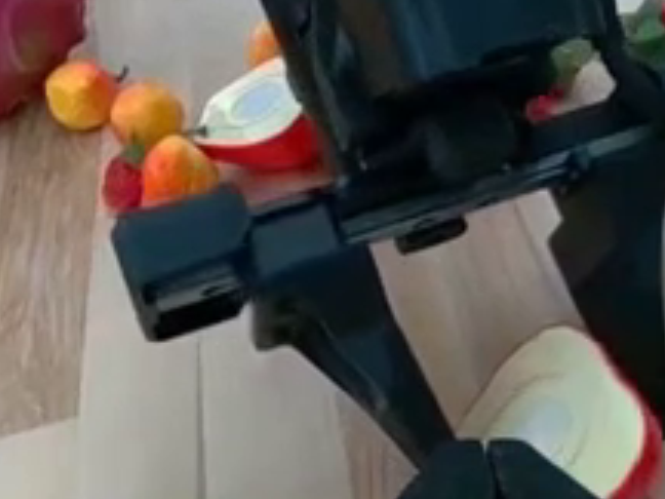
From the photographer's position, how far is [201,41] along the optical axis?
0.52 metres

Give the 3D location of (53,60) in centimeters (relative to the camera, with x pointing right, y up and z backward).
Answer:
(-13.0, 8.8, -48.4)

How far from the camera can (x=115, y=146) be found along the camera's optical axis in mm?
462

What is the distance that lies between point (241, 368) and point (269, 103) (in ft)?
0.39

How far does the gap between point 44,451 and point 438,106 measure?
178 millimetres

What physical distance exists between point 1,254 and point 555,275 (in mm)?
229

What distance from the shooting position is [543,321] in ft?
1.03

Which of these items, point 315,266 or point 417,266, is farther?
point 417,266

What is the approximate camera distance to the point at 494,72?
0.23m

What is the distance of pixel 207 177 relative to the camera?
0.40 meters

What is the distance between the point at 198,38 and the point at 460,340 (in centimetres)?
26.7

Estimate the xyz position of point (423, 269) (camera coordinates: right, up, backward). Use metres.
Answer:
(0.032, -0.007, -0.348)

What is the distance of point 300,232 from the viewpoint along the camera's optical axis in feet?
0.80

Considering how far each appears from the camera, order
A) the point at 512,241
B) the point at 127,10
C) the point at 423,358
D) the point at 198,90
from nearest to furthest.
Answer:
the point at 423,358, the point at 512,241, the point at 198,90, the point at 127,10

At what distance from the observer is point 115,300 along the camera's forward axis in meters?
0.38

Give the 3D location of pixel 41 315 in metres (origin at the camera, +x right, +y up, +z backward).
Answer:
(-0.109, -0.025, -0.384)

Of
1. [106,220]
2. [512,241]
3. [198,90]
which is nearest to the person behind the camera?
[512,241]

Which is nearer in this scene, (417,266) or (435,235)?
(435,235)

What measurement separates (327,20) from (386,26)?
0.04 meters

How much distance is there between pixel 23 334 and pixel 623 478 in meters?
0.24

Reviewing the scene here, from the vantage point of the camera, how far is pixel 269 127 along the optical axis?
39.4 centimetres

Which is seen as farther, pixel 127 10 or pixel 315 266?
pixel 127 10

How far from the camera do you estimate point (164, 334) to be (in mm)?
273
